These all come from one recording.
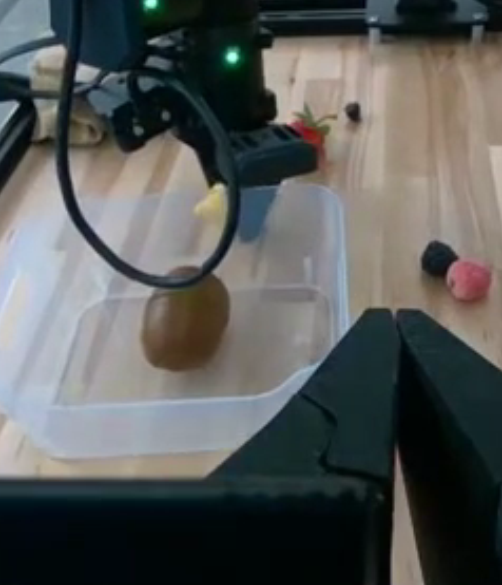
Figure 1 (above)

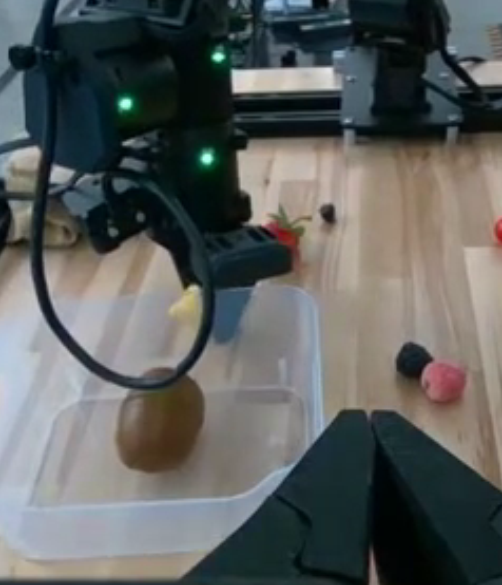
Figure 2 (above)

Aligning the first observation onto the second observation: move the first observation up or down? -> down
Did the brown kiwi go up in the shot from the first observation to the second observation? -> no
